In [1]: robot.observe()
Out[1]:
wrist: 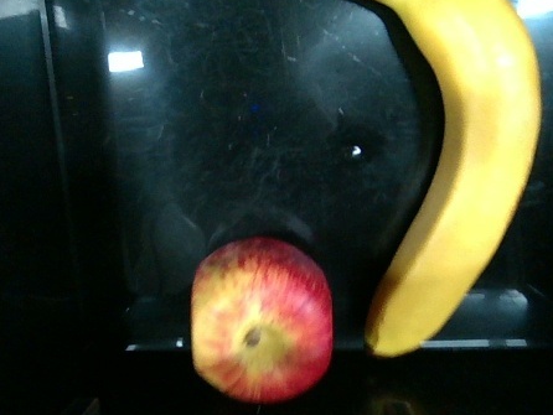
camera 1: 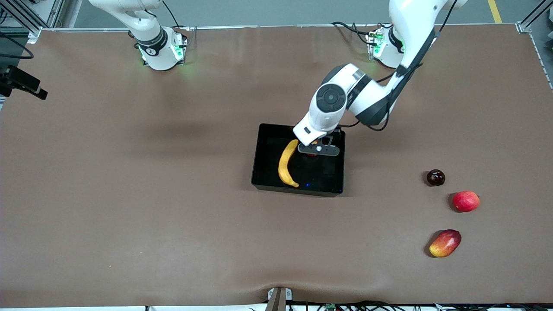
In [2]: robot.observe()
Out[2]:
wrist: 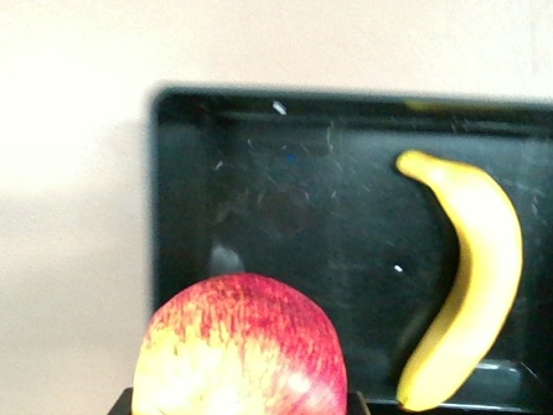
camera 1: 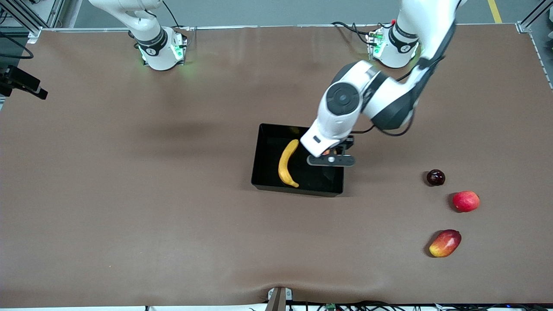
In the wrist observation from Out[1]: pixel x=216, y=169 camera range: 24cm
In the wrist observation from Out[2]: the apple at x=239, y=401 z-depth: 12cm
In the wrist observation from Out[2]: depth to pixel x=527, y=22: 33cm
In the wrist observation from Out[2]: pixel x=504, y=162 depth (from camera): 34cm
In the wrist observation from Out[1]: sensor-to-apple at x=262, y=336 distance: 19cm
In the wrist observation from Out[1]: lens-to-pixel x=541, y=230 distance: 25cm
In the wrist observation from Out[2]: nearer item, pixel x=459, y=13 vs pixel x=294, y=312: Pixel x=294, y=312
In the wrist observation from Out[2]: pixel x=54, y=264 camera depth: 37cm
